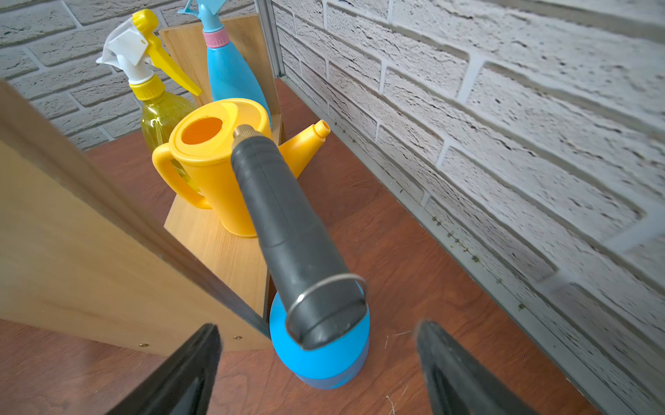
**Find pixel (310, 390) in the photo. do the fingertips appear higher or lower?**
In the photo, the fingertips appear higher than pixel (310, 390).

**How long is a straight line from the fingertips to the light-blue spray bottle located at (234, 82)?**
approx 34.8 cm

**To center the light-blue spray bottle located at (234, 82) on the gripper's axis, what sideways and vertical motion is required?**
It's 12.9 cm to the left and 8.3 cm up.

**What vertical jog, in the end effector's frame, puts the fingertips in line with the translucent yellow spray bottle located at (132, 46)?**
The gripper should go 11.5 cm up.

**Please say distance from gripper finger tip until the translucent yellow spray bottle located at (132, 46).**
30.6 cm in a straight line.

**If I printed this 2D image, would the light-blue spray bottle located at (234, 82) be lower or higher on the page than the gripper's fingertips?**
In the 2D image, the light-blue spray bottle located at (234, 82) appears higher than the gripper's fingertips.

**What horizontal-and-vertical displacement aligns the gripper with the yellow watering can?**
13.5 cm to the left and 3.5 cm up.

